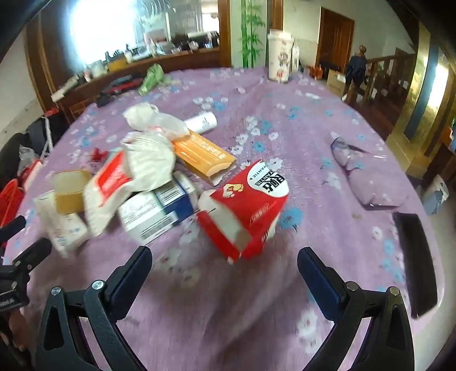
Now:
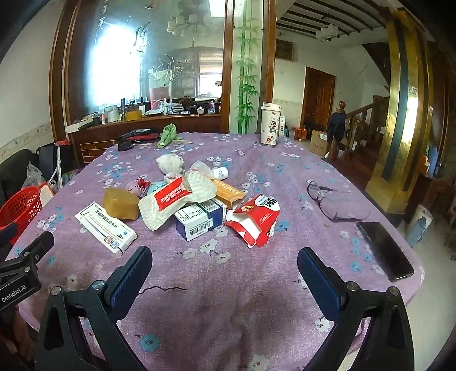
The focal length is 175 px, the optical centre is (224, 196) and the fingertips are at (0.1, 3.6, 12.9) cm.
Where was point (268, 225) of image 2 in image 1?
[265, 224]
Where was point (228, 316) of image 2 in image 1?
out of view
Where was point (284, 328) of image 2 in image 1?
out of view
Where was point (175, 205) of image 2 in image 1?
[116, 198]
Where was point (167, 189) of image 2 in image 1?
[108, 171]
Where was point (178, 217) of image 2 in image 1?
[122, 216]
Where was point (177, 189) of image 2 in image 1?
[117, 173]
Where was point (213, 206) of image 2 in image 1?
[175, 192]
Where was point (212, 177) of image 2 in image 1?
[186, 133]
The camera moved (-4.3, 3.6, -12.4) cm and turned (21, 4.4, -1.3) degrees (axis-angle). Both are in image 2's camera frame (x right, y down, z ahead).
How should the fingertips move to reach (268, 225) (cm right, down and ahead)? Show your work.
In image 1: (265, 224)
Lens distortion: small
Without the rotation = (265, 224) rotated by (-21, -4.4, 1.3) degrees = (254, 297)
Parallax in y = 297 - 225 = 72 px
Pixels from centre = 297 - 196 = 101 px
Depth = (focal length × move down - pixels from centre × move ahead) / parallax = (175 × 3.6 - 101 × (-12.4)) / 72 = (630 - (-1252.4)) / 72 = 1882.4 / 72 = 26.1 cm
Right of the camera ≈ 6.8 cm
Down from the camera ≈ 4.4 cm
From the fingertips = (right, down, depth) - fingertips = (6.8, 4.4, 26.1) - (0.1, 3.6, 12.9) = (6.7, 0.8, 13.2) cm
Would closing now pinch that exact spot? no
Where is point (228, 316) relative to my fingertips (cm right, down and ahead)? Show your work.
In image 1: out of view, so can't triangulate
Depth by eye ≈ 15.4 cm
Right of the camera ≈ 0.4 cm
Down from the camera ≈ 12.6 cm
From the fingertips = (right, down, depth) - fingertips = (0.4, 12.6, 15.4) - (0.1, 3.6, 12.9) = (0.3, 9.0, 2.5) cm
Would closing now pinch that exact spot? no
